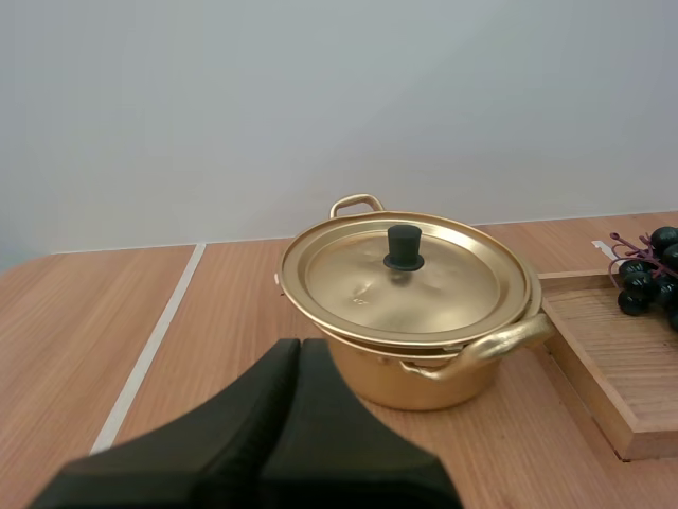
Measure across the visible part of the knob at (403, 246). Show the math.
Physical size: about 3.1 cm
Endpoints: (403, 225), (403, 271)
Size in pixels = 271 - 225 = 46 px
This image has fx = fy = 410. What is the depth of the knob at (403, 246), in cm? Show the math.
Depth = focal length * physical size / size in pixels = 410 * 3.1 / 46 = 27.6 cm
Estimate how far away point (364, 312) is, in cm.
24.7
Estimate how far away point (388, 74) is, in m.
0.408
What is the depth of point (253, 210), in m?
0.476
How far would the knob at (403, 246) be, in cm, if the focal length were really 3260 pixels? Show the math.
Depth = focal length * physical size / size in pixels = 3260 * 3.1 / 46 = 219.7 cm
